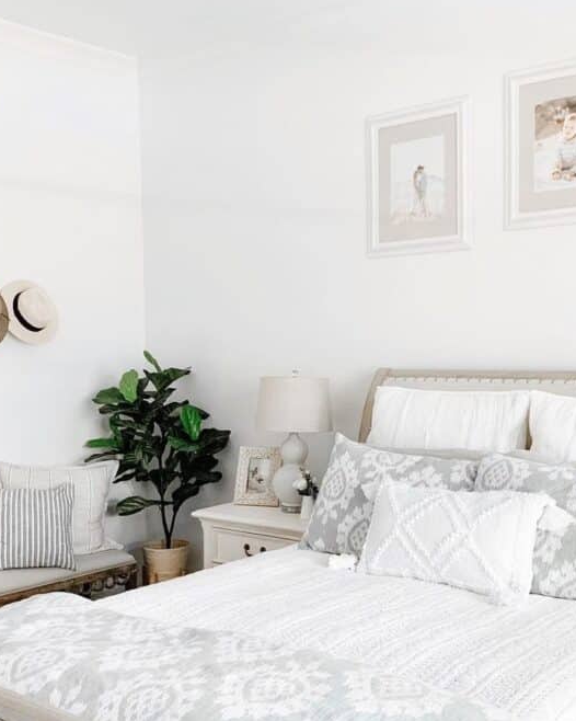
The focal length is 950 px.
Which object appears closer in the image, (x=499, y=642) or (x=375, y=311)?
(x=499, y=642)

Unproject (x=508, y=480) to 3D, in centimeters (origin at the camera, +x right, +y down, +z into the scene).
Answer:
(62, 34, 265)

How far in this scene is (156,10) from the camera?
392 cm

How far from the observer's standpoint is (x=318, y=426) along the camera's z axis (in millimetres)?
3631

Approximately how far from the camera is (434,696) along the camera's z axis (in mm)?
1569

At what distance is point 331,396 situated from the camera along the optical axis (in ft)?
12.9

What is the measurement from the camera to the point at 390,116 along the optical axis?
371cm

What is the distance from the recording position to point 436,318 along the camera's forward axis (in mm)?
3615

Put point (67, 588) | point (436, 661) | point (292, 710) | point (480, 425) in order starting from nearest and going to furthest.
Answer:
1. point (292, 710)
2. point (436, 661)
3. point (480, 425)
4. point (67, 588)

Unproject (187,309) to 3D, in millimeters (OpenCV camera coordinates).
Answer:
(-473, -240, 4483)

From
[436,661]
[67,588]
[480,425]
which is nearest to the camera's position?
[436,661]

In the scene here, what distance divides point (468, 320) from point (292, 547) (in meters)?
1.10

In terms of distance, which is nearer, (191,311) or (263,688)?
(263,688)

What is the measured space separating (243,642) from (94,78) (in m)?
3.29

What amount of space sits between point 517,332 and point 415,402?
459 mm

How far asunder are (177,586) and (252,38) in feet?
8.25

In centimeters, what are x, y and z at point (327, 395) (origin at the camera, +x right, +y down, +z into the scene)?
(16, 14, 371)

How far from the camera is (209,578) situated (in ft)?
8.83

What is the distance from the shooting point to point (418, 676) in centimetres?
185

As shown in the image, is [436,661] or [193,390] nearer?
[436,661]

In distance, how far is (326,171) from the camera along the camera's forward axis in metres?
3.94

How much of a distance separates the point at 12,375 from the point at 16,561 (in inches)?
33.2

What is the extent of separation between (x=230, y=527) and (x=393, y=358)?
36.4 inches
